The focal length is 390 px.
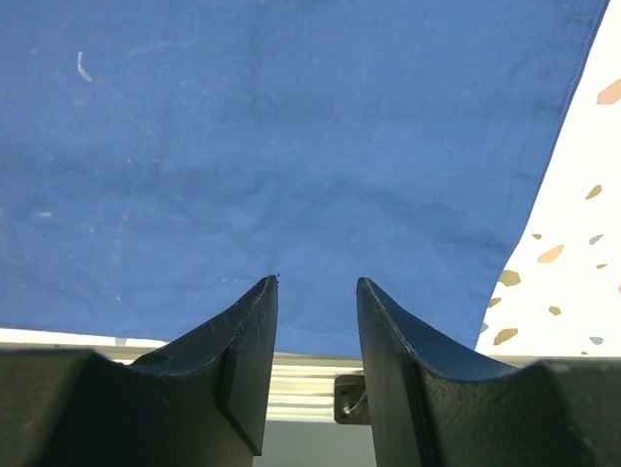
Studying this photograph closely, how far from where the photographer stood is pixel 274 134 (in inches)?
9.42

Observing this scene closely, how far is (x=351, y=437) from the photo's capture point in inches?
17.01

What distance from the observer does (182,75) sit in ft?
0.736

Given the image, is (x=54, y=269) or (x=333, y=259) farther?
(x=54, y=269)

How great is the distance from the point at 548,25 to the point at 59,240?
1.158 feet

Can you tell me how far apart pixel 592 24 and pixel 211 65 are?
8.13 inches

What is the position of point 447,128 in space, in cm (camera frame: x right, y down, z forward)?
(8.2, -6.3, 23.2)

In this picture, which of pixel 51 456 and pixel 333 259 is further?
pixel 333 259

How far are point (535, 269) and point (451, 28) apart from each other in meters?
0.191

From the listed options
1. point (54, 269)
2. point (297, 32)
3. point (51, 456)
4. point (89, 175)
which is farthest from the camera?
point (54, 269)

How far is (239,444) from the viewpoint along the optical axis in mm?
80

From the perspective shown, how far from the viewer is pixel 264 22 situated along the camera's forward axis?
20.9cm

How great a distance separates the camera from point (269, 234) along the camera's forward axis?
0.284 m

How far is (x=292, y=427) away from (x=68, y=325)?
0.821ft

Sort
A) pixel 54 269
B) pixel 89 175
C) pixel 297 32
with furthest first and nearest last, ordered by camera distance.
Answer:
pixel 54 269
pixel 89 175
pixel 297 32

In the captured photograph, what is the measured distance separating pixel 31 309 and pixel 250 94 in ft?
0.933

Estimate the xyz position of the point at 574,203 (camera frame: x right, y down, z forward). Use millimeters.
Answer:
(183, -21, 263)

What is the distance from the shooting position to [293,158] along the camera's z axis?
0.812 feet

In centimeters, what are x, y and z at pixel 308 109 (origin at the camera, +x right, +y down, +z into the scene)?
(-0.1, -7.3, 23.1)

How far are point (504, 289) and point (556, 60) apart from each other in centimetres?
17.1

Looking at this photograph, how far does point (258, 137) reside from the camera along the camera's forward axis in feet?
0.791

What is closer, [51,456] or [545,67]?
[51,456]

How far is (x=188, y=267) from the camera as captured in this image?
308mm
